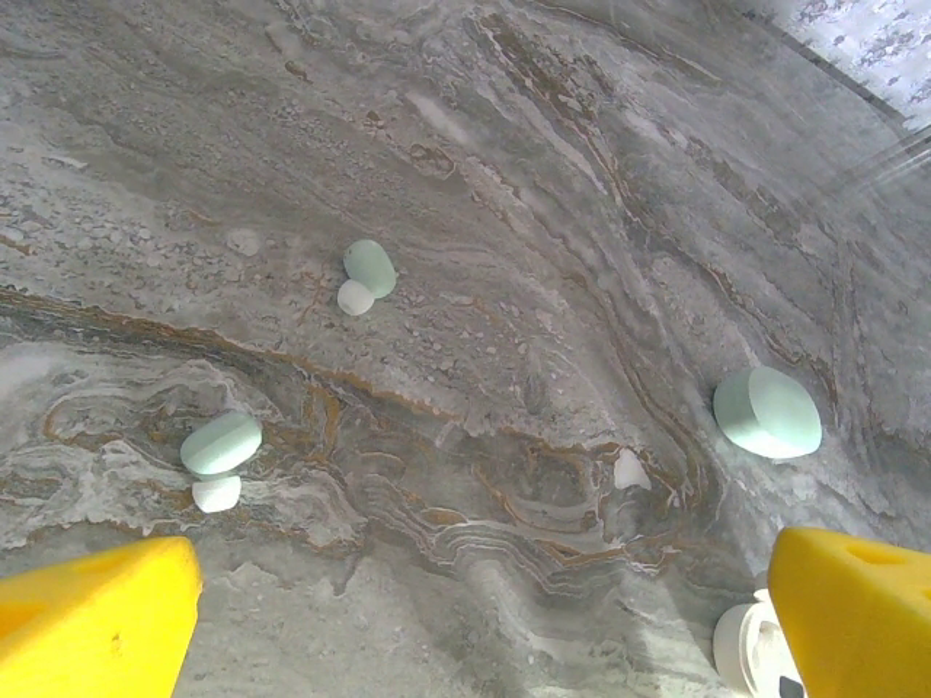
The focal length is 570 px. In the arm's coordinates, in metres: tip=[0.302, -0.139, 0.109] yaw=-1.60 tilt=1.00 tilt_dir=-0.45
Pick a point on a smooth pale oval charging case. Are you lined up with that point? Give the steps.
Smooth pale oval charging case: at (767, 410)
Going straight down, the gripper lands at: (309, 585)
Gap right in the image ≈ 0.204 m
Gap up in the image ≈ 0.081 m
Image right, in the arm's axes = (cos(yaw), sin(yaw)) = (cos(-1.60), sin(-1.60)) = (-0.029, -1.000)
Image up, in the arm's axes = (-sin(yaw), cos(yaw)) = (1.000, -0.029)
Move = gap right × image right + gap up × image up = 0.204 × (-0.029, -1.000) + 0.081 × (1.000, -0.029) = (0.075, -0.206) m
New position = tip + move = (0.302, -0.139) + (0.075, -0.206) = (0.377, -0.345) m
Distance to move = √(0.075² + (-0.206)²) = 0.219 m
Lined up (within 0.02 m)? 0.219 ≥ 0.02, so no
